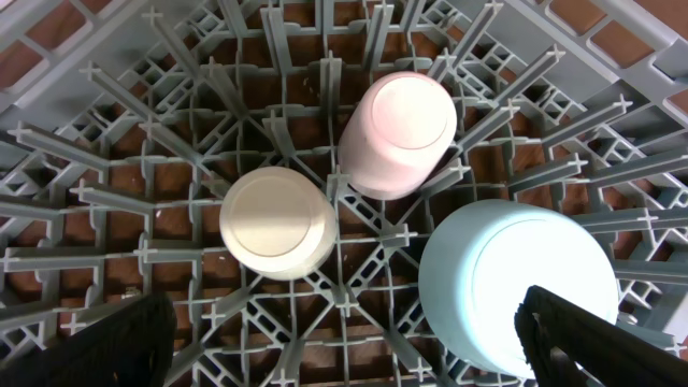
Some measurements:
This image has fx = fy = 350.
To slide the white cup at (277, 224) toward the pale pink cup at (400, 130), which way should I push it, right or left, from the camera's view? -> Right.
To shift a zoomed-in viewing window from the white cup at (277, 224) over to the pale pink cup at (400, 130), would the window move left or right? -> Right.
